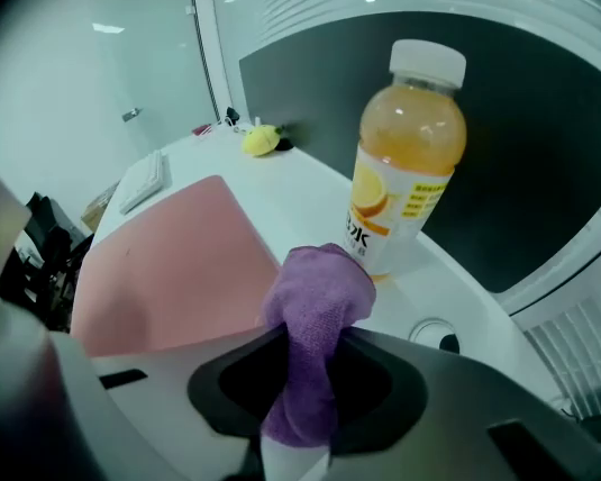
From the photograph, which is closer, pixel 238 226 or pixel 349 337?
pixel 349 337

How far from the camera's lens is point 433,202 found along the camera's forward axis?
9.4 cm

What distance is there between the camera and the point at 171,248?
23.0 cm

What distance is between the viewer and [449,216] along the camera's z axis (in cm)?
15.4

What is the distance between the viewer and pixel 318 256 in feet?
0.373

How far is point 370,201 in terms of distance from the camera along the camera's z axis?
10.6 cm

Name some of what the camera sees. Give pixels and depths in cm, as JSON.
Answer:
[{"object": "bottle", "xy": [409, 163], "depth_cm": 7.8}, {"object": "cloth", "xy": [316, 309], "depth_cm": 8.9}]

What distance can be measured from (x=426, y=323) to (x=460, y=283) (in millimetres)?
75

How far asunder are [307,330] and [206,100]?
76.41 inches

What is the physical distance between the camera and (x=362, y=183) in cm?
10.4

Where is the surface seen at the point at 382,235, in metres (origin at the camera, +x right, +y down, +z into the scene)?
(0.061, -0.004, 0.118)

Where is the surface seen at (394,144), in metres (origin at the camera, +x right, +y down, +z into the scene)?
(0.049, -0.051, 0.076)

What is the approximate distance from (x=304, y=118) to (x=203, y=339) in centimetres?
38.1

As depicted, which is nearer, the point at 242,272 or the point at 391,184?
the point at 391,184

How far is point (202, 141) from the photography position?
0.581 m

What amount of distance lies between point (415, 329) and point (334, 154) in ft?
0.927

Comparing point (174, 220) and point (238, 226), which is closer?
point (238, 226)

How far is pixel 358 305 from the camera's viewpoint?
9.4cm
